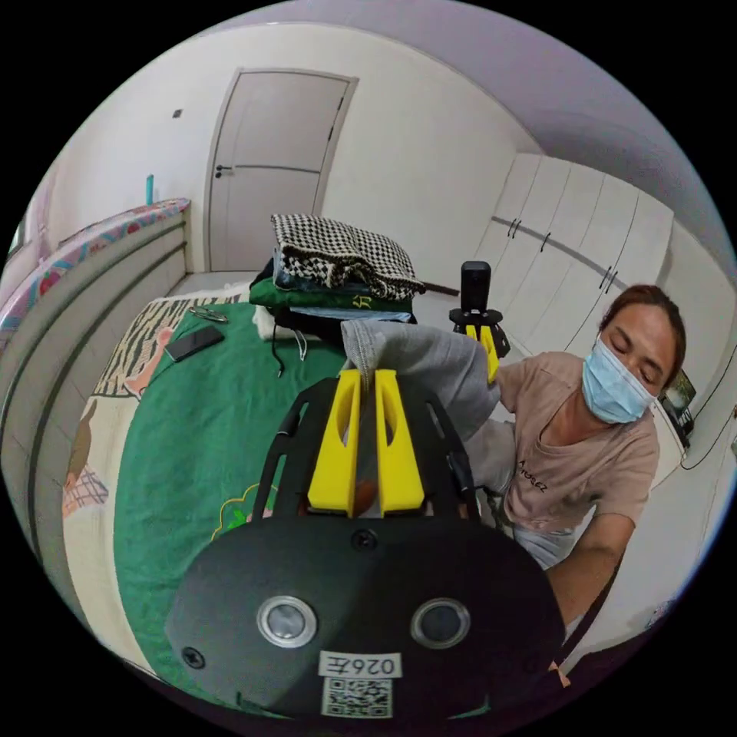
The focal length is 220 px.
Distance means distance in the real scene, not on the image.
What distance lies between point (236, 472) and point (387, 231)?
271.9cm

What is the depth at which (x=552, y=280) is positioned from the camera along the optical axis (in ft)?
5.931

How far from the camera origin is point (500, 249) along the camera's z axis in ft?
7.958

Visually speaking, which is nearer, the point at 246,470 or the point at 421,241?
the point at 246,470

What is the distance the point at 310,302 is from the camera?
549 millimetres

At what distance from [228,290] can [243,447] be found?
28.31 inches

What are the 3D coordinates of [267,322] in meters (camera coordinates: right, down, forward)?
(-0.325, -0.168, 0.624)

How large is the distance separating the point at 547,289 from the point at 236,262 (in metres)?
3.436

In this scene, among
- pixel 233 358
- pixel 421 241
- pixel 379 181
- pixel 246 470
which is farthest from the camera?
pixel 421 241

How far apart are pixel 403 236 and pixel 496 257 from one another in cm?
139.7

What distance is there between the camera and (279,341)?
2.121 ft

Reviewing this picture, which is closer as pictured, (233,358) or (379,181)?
(233,358)

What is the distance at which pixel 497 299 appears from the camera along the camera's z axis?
102.70 inches

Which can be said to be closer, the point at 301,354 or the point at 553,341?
the point at 301,354

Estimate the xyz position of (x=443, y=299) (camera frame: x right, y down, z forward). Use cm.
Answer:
(110.3, -116.5, 307.4)

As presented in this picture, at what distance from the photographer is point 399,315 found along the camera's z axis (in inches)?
25.88

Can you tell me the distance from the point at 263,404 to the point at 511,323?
2.959 metres

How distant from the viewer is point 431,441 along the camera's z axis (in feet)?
0.266

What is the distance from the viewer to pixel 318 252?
0.478 metres

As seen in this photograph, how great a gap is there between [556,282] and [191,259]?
3.930 m

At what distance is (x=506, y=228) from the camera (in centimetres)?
225.0

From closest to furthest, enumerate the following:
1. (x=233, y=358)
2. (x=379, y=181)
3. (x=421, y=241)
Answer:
(x=233, y=358), (x=379, y=181), (x=421, y=241)

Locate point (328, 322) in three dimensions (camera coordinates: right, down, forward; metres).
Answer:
(-0.130, -0.164, 0.636)
